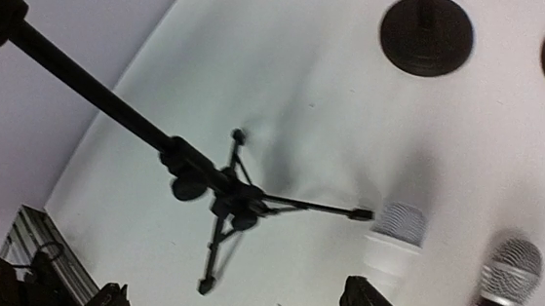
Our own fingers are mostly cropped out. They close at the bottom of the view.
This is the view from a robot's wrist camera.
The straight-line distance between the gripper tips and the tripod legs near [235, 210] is 16 centimeters.
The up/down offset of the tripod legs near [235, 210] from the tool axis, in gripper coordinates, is 8 centimeters down.
